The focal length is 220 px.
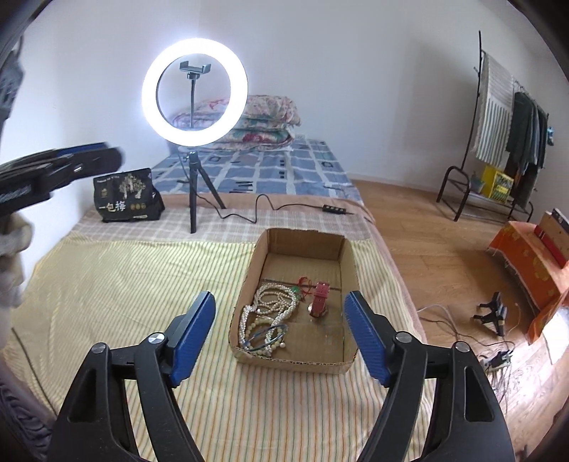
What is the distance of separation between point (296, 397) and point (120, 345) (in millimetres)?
292

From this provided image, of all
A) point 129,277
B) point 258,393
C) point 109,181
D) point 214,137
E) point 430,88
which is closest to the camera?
point 258,393

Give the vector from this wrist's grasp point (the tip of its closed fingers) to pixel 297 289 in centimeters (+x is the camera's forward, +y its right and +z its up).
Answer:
(25.7, 3.0, -5.8)

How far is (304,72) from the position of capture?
4.176 ft

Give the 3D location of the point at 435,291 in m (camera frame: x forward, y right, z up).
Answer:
(0.791, 0.709, -0.250)

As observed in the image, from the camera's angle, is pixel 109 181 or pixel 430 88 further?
pixel 430 88

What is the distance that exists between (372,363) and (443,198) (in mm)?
2167

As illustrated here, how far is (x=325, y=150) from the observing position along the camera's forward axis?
1.30m

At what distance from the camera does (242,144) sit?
3.851ft

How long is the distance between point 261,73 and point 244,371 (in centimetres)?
173.6

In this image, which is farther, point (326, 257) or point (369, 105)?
point (369, 105)

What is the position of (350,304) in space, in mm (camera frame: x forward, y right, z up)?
(104, 36, -35)

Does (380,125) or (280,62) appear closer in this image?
(280,62)

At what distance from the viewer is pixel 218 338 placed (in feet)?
1.00

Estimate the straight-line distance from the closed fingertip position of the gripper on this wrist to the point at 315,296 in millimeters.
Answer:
199

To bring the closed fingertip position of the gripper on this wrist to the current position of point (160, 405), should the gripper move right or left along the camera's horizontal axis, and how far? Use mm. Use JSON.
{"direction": "left", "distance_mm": 36}

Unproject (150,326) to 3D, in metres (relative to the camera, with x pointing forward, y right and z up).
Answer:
(0.302, -0.219, -0.153)

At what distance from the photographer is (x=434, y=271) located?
89.4 centimetres

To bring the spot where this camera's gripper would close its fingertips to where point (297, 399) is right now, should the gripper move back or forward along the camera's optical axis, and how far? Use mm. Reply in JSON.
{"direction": "forward", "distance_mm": 103}

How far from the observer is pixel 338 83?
1.30 m

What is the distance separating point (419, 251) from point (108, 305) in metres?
1.31

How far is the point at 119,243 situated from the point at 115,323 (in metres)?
0.25

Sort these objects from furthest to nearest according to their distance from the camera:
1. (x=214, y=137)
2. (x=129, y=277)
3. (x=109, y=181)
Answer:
1. (x=109, y=181)
2. (x=214, y=137)
3. (x=129, y=277)

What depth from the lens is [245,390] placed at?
241mm

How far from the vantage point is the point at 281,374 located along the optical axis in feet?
0.87

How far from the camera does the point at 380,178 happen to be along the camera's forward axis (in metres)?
1.75

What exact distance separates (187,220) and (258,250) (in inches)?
11.19
